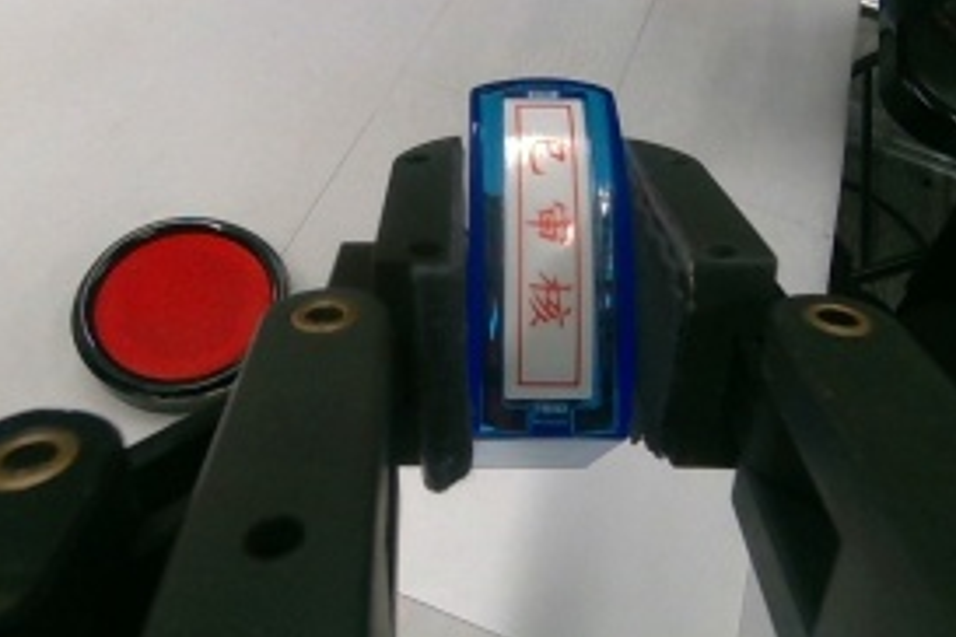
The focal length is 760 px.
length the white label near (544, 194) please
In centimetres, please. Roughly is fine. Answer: Estimated 4 centimetres.
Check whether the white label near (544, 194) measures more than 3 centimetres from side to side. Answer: nope
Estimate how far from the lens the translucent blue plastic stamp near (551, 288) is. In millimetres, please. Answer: 101 millimetres or so.
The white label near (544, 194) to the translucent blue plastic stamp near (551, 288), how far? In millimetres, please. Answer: The distance is about 13 millimetres.
